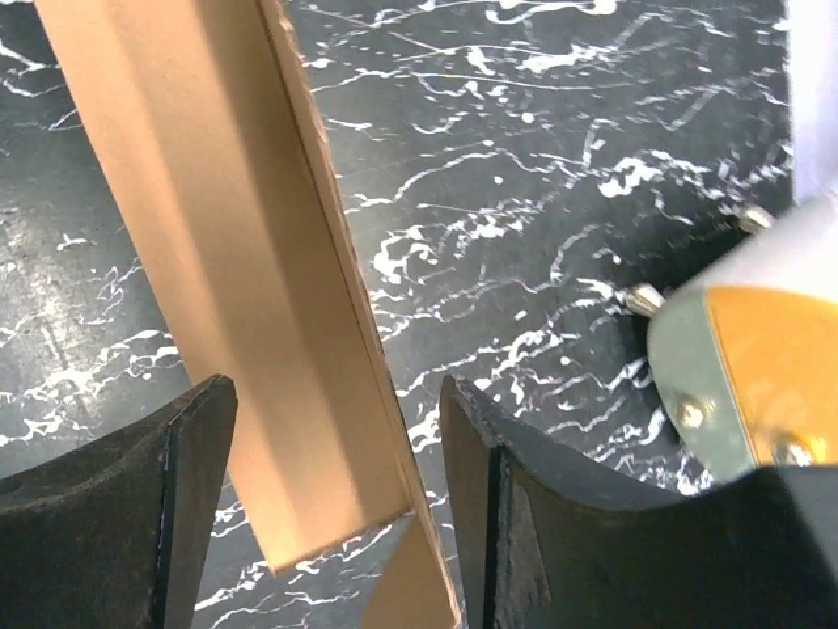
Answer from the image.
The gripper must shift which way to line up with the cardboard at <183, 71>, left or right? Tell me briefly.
To reach the cardboard at <183, 71>, the hand has to go left.
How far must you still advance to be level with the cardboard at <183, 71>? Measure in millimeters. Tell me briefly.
The along-axis distance from the fingertips to the cardboard at <183, 71> works out to 78 millimeters.
